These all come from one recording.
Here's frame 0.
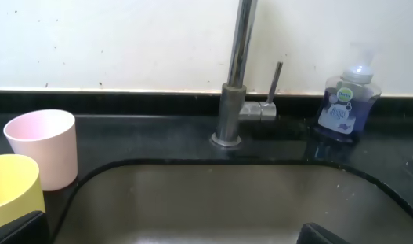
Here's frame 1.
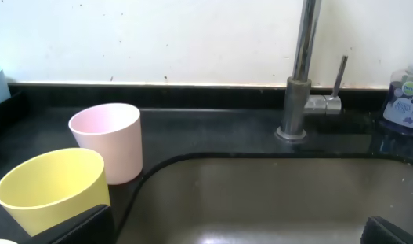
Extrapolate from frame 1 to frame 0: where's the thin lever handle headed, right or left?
Left
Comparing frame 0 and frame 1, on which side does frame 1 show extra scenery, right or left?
Left
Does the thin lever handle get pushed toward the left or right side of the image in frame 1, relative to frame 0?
Right
